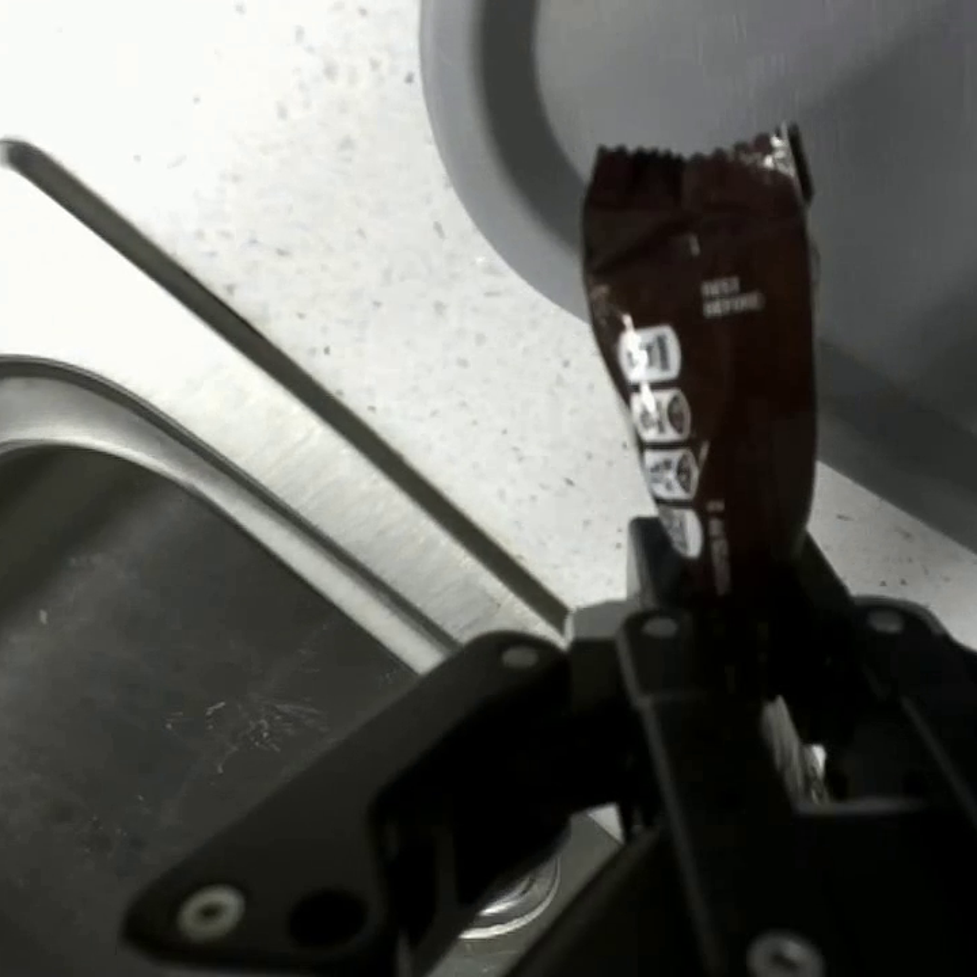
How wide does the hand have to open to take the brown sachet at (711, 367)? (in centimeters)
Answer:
It measures about 2.6 cm.
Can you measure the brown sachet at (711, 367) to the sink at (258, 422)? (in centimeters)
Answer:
Straight line: 14.8 cm.
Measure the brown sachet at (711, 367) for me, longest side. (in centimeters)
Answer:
5.9 cm end to end.
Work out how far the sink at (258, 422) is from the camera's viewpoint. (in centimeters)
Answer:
About 24.2 cm from the camera.
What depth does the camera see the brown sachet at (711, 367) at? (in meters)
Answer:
About 0.125 m from the camera.
